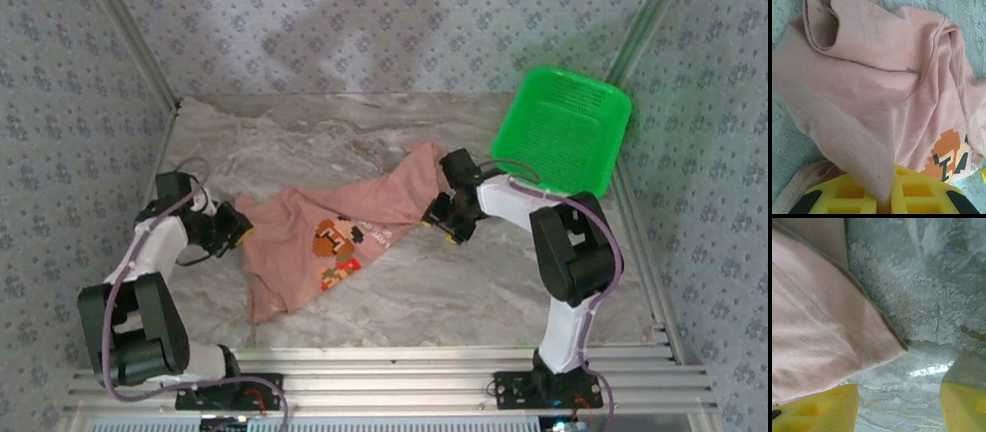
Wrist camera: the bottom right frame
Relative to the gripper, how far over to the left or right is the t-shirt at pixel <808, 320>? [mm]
Left 43 mm.

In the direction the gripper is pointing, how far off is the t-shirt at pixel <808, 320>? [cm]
Approximately 0.5 cm.

